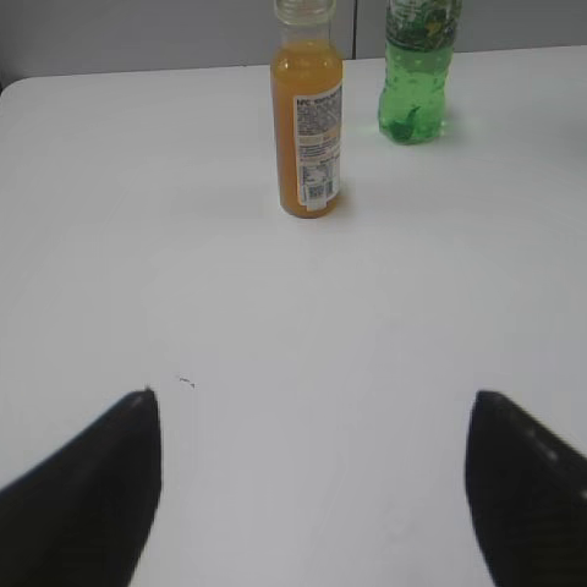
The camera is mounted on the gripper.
**How much farther forward along the gripper's pointing direction is the NFC orange juice than the fingertips?**
Approximately 0.344 m.

**Please report the up or down distance, in the wrist camera image, between the gripper's pointing line and the NFC orange juice.**
0.025 m up.

